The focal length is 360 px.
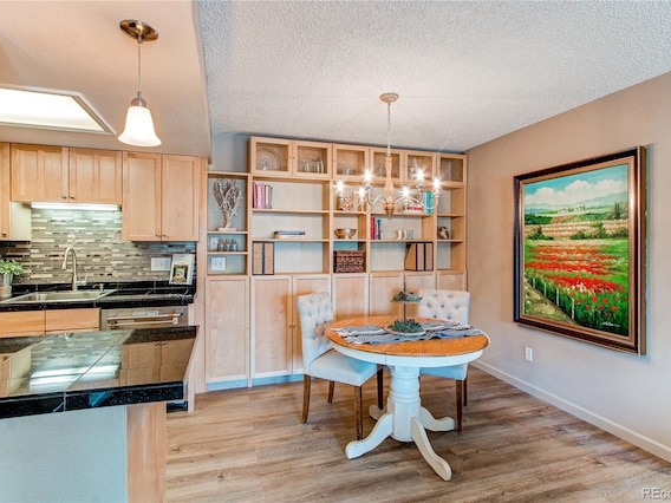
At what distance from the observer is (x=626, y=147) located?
8.41 ft

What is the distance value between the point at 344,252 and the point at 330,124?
127 centimetres

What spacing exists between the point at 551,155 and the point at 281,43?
2.48m

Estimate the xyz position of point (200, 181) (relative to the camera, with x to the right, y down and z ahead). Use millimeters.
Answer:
(-1237, -643, 3344)

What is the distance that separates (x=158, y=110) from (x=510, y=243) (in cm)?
321

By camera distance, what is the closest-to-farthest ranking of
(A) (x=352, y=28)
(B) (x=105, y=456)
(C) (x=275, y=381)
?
(B) (x=105, y=456) < (A) (x=352, y=28) < (C) (x=275, y=381)

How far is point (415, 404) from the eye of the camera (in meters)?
2.48

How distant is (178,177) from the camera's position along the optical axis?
3306mm

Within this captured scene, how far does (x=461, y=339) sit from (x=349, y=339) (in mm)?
752

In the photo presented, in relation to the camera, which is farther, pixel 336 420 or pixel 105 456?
pixel 336 420

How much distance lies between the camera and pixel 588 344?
2834mm

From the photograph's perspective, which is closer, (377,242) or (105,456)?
(105,456)

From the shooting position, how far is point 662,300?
2.36 metres

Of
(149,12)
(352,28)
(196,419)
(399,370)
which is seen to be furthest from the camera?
(196,419)

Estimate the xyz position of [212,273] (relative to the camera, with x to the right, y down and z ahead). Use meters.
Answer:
(-1.23, 0.22, 3.66)

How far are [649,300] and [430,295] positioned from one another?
5.10 feet

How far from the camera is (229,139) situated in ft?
12.1

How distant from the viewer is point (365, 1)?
1669 millimetres

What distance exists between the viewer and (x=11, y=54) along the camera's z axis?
1.60 metres

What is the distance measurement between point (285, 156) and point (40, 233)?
7.52ft

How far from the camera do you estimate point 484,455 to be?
7.73 feet

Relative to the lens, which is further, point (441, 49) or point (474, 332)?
point (474, 332)

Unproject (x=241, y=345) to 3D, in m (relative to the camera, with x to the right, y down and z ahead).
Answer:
(-0.90, 0.90, 3.49)
